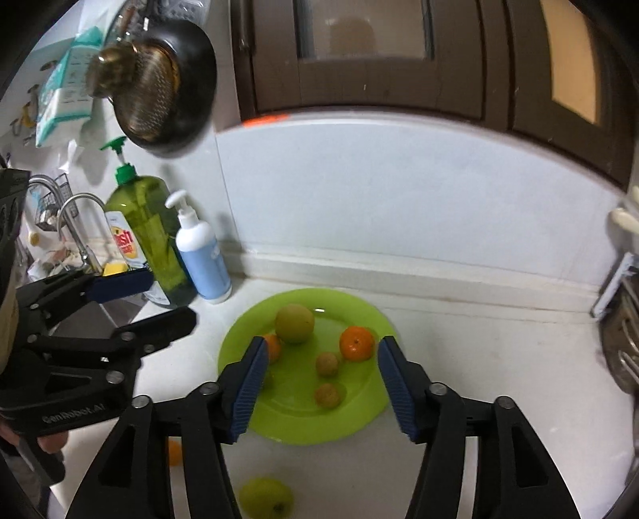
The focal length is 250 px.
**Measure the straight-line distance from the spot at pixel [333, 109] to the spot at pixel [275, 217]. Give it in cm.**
My estimate is 18.2 centimeters.

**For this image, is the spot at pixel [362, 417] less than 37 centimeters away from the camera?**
yes

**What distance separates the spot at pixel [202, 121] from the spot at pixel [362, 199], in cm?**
~25.0 centimeters

